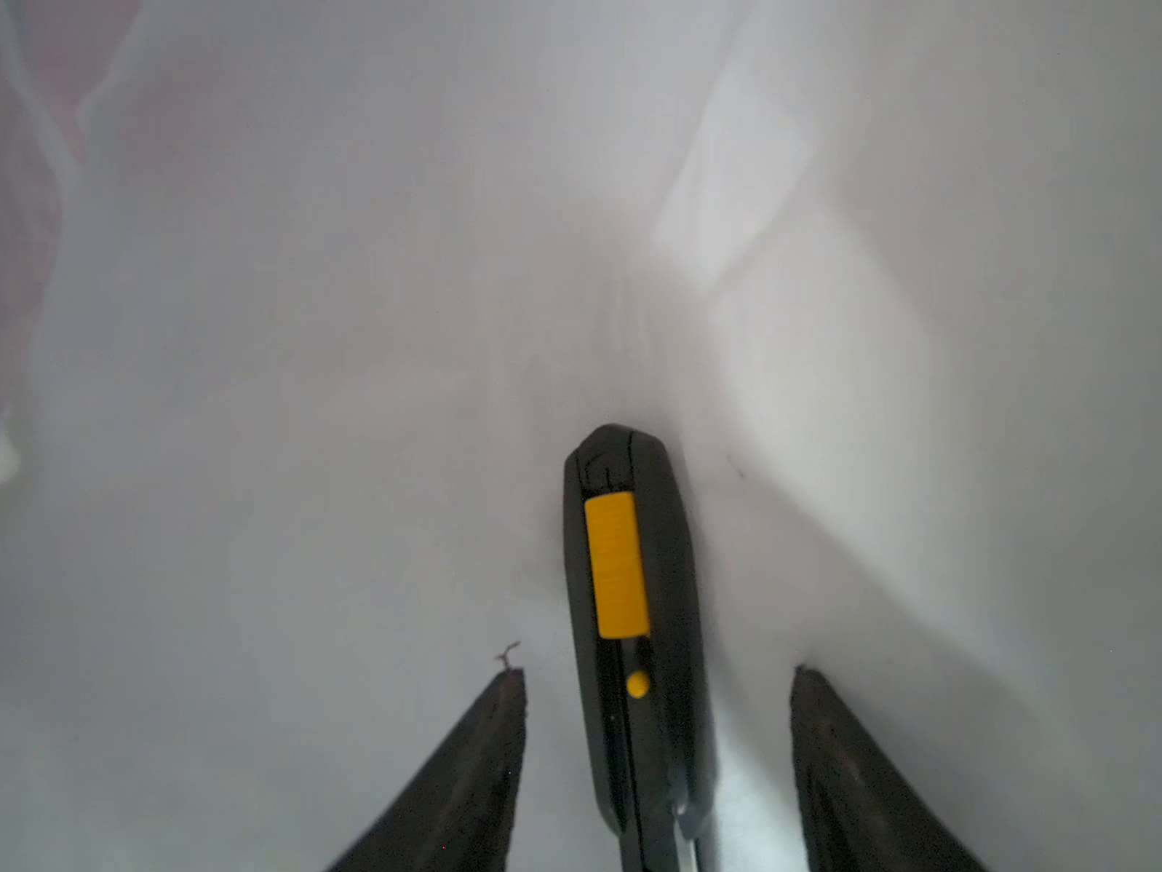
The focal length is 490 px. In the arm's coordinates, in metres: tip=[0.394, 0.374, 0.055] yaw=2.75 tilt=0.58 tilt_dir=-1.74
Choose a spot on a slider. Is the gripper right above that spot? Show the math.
Slider: pixel (615, 562)
Where the gripper would land: (665, 669)
Gap right in the picture ≈ -0.013 m
Gap up in the picture ≈ 0.023 m
Picture right, in the arm's axes = (cos(yaw), sin(yaw)) = (cos(2.75), sin(2.75)) = (-0.924, 0.382)
Picture up, in the arm's axes = (-sin(yaw), cos(yaw)) = (-0.382, -0.924)
Move = gap right × picture right + gap up × picture up = -0.013 × (-0.924, 0.382) + 0.023 × (-0.382, -0.924) = (0.003, -0.026) m
Goal = tip + move = (0.394, 0.374) + (0.003, -0.026) = (0.397, 0.348) m
Distance to move = √(0.003² + (-0.026)²) = 0.026 m
Lined up (within 0.02 m)? 0.026 ≥ 0.02, so no
